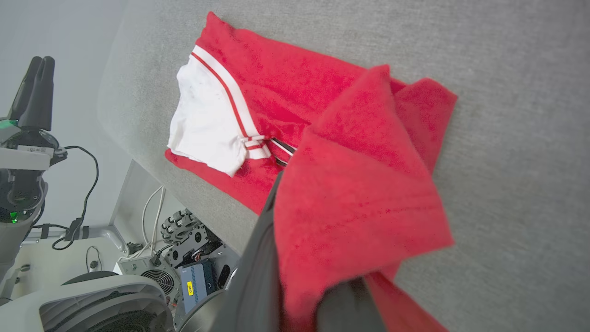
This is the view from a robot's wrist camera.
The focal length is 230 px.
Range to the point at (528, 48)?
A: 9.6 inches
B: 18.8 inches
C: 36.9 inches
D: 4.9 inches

D: 4.9 inches

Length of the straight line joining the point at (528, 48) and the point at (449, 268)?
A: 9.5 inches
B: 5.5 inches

B: 5.5 inches

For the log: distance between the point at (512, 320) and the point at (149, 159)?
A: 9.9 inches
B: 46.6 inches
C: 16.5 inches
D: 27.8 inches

C: 16.5 inches

